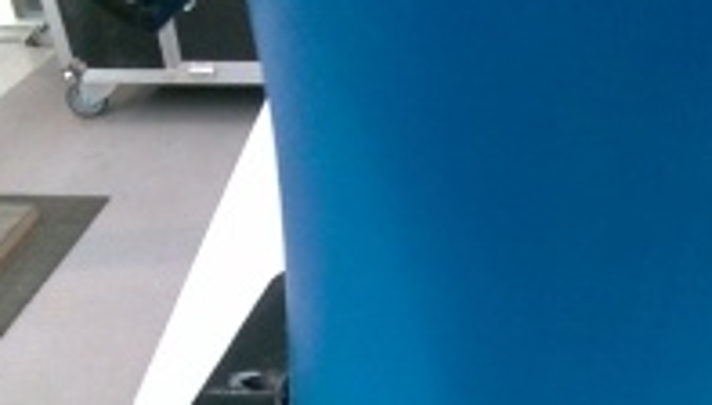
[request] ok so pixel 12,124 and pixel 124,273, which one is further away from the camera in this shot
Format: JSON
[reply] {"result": "pixel 12,124"}
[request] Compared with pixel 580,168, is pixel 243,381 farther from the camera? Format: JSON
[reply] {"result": true}
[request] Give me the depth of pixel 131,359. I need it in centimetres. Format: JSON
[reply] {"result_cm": 121}
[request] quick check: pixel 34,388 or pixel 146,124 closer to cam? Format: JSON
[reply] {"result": "pixel 34,388"}
